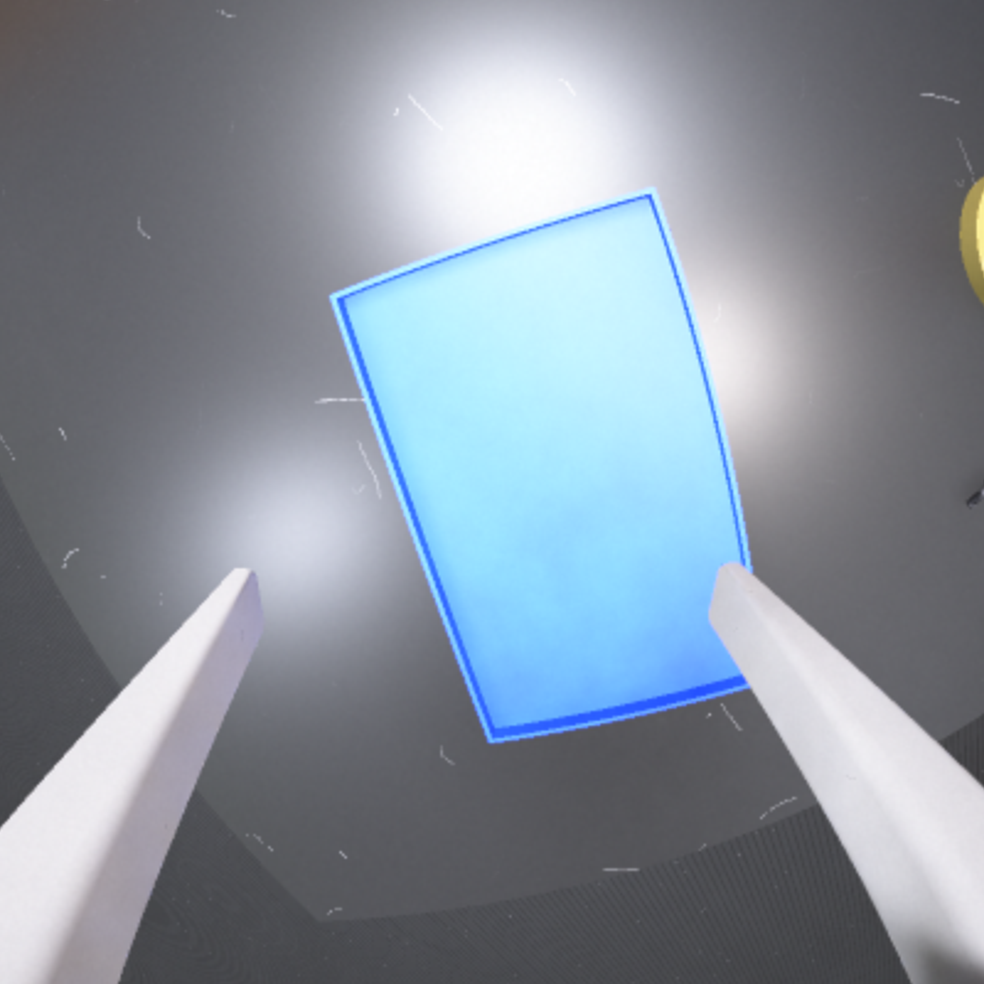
How far should the end effector advance along its axis to be level with the tray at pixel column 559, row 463? Report lengths in millimeters.
169

Along the direction of approach, how far does the spot at pixel column 180, row 232 lie ahead of the tips? Report lengths in millimeters.
228

Give the end-effector-frame move to the spot at pixel column 771, row 741, all three parts. Report lengths in millimeters. Count right and up and forward as positive.
(+199, -203, +125)

After a 90 mm push forward along its pointing axis, is the end effector still shy of the spot at pixel column 291, row 763? Yes or no?
yes

State the up/down offset of the spot at pixel column 291, row 763 from the gripper's pointing line in the end effector's frame. Report lengths in millimeters. Use signs: + is up.
-270

Which horizontal and vertical shift centers the end effector on the spot at pixel column 180, row 232? Report lengths in millimeters. Count right and up as positive.
(-169, +96)

